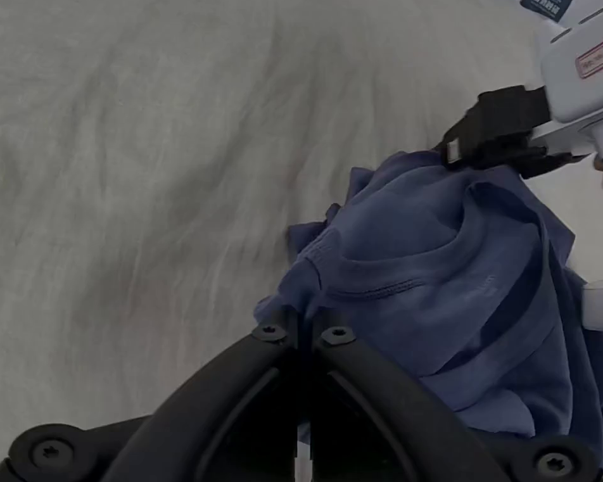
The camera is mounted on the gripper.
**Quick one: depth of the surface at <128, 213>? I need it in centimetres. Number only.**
18.2

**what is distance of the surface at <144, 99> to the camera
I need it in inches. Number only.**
8.3

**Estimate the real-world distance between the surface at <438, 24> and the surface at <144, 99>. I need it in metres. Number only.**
0.431

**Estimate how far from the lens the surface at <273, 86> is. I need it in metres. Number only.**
0.256

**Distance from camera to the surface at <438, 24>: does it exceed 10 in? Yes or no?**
yes

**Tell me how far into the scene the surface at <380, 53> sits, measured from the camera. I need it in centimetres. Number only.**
32.9

